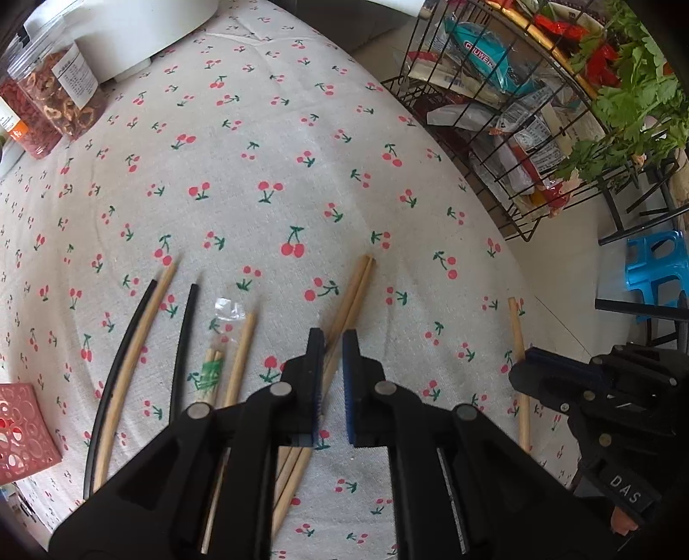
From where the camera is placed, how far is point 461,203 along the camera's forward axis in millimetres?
153

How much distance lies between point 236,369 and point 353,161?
5.26 inches

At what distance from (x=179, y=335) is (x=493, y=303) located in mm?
178

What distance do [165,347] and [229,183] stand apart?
98mm

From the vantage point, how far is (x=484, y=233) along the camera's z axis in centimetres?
15.0

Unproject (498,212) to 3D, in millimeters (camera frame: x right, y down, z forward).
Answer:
(223, -78, 300)

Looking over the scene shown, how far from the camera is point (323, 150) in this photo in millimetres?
150

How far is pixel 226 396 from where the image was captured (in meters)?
0.113

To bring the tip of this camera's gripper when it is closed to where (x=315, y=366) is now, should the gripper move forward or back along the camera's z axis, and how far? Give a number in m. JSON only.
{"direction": "back", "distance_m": 0.041}

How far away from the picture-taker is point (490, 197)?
11.64 inches

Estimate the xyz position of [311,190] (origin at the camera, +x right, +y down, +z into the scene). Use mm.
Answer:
(-12, -46, 145)

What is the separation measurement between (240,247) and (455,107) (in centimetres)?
30.3

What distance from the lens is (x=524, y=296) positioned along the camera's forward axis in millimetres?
147

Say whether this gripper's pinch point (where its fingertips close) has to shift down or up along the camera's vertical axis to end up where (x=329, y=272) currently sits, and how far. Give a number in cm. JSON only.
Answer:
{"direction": "up", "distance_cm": 3.4}

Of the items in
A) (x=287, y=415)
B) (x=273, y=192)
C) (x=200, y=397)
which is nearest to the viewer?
(x=287, y=415)

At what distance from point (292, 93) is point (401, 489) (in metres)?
0.217

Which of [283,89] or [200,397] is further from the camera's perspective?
[283,89]

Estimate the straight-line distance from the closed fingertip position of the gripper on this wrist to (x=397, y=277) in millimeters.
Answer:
47

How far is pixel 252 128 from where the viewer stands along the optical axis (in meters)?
0.149

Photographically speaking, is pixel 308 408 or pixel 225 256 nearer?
pixel 308 408

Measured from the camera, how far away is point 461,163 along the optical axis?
0.302m

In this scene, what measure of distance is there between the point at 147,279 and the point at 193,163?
0.245ft

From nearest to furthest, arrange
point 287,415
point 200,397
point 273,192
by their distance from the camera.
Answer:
point 287,415
point 200,397
point 273,192

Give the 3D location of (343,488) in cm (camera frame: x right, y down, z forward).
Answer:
(0.6, 11.9, 10.8)

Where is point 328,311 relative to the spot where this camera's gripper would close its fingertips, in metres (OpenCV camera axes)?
(-0.002, -0.015, 0.000)

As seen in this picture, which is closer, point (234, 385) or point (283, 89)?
point (234, 385)

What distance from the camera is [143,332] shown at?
0.112 meters
